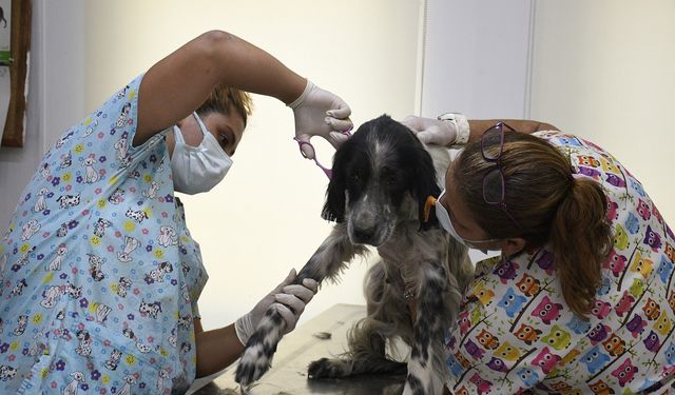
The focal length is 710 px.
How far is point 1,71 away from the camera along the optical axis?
350 cm

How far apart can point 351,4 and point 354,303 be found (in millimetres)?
1550

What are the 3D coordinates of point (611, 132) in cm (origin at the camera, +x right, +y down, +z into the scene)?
(131, -31, 339)

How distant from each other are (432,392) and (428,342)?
0.38 ft

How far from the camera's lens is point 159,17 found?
12.6ft

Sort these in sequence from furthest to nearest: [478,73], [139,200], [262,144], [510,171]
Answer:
1. [262,144]
2. [478,73]
3. [139,200]
4. [510,171]

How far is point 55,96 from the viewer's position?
3.69 metres

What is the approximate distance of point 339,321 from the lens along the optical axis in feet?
9.83

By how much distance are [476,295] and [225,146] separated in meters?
0.90

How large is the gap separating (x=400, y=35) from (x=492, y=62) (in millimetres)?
586

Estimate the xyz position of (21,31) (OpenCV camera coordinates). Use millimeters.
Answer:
(-1575, -831, 3533)

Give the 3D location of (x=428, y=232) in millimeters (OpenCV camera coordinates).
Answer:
(228, 87, 1772)

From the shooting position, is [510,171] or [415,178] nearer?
[510,171]

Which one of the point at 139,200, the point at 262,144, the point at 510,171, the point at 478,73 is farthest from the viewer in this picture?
the point at 262,144

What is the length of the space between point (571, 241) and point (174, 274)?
90 cm

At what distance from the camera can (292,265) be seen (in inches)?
150

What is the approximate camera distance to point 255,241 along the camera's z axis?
3.85m

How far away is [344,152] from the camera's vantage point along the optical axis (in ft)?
5.80

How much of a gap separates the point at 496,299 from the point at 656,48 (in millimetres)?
2315

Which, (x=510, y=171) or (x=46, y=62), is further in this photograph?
(x=46, y=62)

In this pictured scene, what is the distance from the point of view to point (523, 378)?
1550 millimetres

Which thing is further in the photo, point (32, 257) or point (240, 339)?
point (240, 339)

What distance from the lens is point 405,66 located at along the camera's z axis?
3590 millimetres
